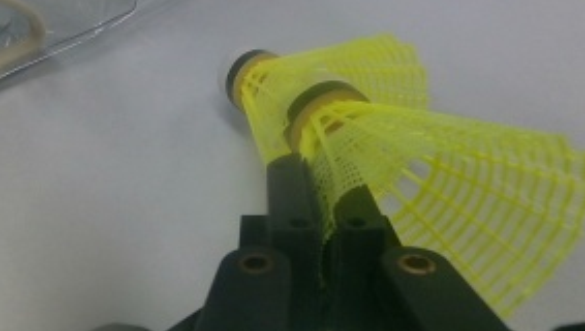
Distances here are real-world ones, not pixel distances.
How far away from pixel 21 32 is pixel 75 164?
86 millimetres

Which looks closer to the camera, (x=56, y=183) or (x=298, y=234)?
(x=298, y=234)

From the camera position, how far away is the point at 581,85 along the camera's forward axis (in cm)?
18.9

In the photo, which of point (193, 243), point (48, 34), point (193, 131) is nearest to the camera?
point (193, 243)

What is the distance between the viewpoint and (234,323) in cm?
5.8

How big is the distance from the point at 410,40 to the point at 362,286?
161 millimetres

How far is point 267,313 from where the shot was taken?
6.0cm

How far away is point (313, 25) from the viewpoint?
8.80 inches

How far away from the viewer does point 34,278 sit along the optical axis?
15.5 cm

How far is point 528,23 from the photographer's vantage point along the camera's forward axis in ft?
0.697

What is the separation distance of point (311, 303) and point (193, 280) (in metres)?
0.081

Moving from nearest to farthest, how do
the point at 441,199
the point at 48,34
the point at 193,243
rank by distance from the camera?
the point at 441,199 < the point at 193,243 < the point at 48,34

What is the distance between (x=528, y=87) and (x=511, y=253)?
0.094 meters

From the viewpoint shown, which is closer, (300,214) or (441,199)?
(300,214)

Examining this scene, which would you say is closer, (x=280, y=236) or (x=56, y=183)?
(x=280, y=236)

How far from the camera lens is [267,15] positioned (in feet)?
0.758

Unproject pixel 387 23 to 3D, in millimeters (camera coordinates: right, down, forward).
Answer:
(46, -69, 220)

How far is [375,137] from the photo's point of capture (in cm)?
9.9

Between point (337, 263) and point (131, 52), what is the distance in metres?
0.184

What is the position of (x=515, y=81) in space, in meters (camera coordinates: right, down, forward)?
(0.094, -0.035, 0.193)

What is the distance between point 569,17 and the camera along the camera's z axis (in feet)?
0.696

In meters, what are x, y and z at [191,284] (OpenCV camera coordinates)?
(-0.034, 0.040, 0.151)
